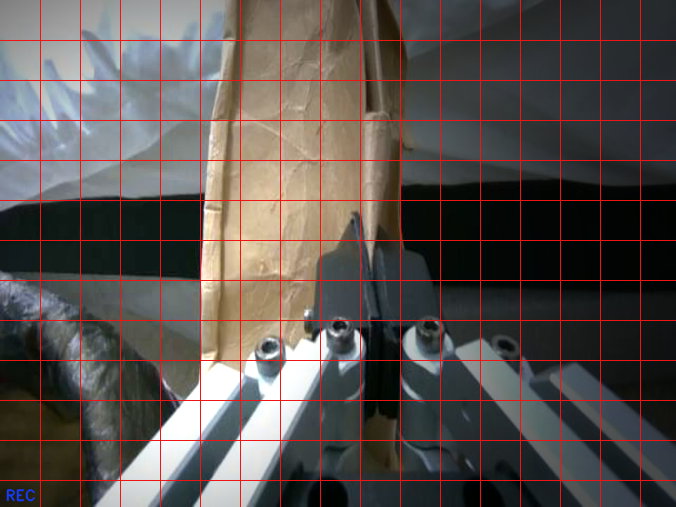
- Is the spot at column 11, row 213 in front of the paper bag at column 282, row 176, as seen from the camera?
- no
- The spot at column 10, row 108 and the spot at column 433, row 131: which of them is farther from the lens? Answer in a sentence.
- Of the two, the spot at column 10, row 108 and the spot at column 433, row 131, the farther is the spot at column 10, row 108.
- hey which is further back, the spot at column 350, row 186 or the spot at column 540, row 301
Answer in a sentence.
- Seen from the camera, of the spot at column 350, row 186 and the spot at column 540, row 301 the further one is the spot at column 540, row 301.
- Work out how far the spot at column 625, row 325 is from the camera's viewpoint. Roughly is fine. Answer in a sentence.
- Looking through the camera, the spot at column 625, row 325 is about 43 centimeters away.
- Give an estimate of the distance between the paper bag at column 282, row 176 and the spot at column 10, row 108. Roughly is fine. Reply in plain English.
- Straight-line distance, the paper bag at column 282, row 176 to the spot at column 10, row 108: 41 centimeters.
